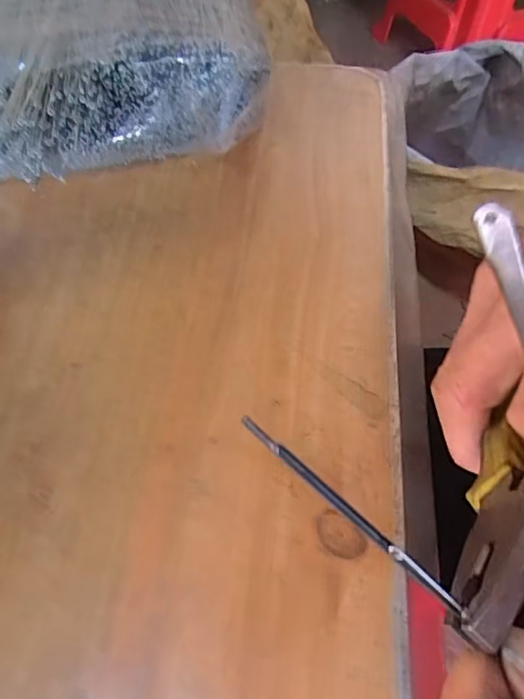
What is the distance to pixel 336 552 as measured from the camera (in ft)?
0.709

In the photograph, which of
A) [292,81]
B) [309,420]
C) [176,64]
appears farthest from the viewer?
[292,81]

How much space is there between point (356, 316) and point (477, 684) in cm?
17.0

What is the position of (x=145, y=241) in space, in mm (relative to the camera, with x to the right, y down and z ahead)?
(-68, -63, 305)

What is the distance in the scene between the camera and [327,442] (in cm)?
24.2

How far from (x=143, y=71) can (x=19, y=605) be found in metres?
0.260

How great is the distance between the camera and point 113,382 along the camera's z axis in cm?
25.5

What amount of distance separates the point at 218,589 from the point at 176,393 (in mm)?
88

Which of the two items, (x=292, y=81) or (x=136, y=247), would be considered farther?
(x=292, y=81)

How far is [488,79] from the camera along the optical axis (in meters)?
0.645

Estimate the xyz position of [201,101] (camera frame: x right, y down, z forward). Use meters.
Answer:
(-0.035, -0.141, 0.300)

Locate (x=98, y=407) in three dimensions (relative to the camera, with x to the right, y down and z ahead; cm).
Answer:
(-7.8, 2.8, 24.7)

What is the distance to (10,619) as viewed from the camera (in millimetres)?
199

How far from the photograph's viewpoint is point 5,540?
0.213m

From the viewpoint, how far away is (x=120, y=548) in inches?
8.40

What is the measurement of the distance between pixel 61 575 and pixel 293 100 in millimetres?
326

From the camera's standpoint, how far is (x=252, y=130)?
0.339 m

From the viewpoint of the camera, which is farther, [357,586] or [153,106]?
[153,106]

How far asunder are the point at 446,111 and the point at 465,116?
1.19 inches

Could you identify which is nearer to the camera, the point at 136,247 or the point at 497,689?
the point at 497,689

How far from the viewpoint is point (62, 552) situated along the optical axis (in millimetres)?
212

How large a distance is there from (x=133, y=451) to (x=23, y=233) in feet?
0.529

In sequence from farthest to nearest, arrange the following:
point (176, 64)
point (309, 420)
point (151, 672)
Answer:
point (176, 64)
point (309, 420)
point (151, 672)
